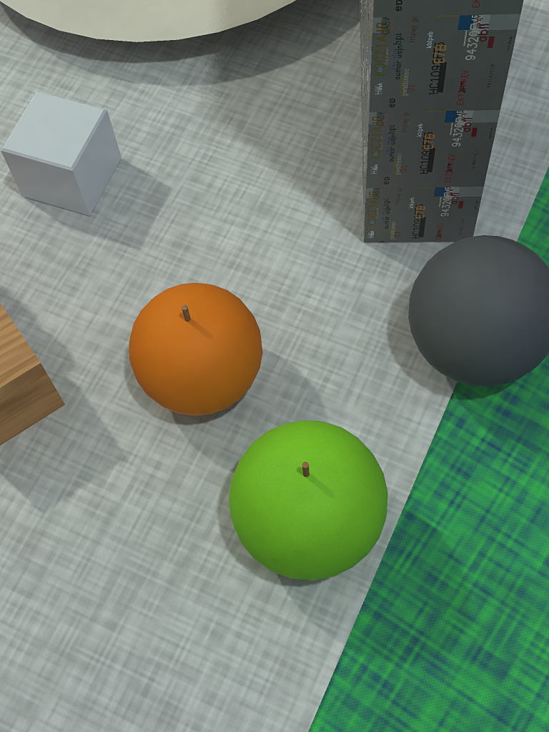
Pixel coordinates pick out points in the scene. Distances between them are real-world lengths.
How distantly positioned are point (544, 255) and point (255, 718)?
259 millimetres

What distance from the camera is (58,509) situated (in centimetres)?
45.3

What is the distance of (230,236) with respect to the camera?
513 mm

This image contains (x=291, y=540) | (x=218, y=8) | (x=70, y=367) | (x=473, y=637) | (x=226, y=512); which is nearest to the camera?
(x=291, y=540)

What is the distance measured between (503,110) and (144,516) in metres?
0.286

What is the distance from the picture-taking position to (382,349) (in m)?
0.479

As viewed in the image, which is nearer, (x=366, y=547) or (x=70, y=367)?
(x=366, y=547)

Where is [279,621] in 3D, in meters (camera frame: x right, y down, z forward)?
(0.002, 0.108, 0.425)

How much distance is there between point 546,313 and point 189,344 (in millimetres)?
150

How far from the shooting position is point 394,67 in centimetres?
39.5

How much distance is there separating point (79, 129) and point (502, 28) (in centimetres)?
21.9

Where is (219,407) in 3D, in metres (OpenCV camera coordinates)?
(-0.024, 0.018, 0.444)

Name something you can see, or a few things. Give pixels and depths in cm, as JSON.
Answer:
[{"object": "ball", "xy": [482, 311], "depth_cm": 41.5}]

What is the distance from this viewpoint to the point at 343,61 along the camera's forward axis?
1.839 ft

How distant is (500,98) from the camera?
409 millimetres

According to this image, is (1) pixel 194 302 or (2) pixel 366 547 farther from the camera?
(1) pixel 194 302

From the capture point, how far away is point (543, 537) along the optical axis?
43.6 cm

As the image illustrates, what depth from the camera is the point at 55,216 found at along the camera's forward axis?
0.525 m
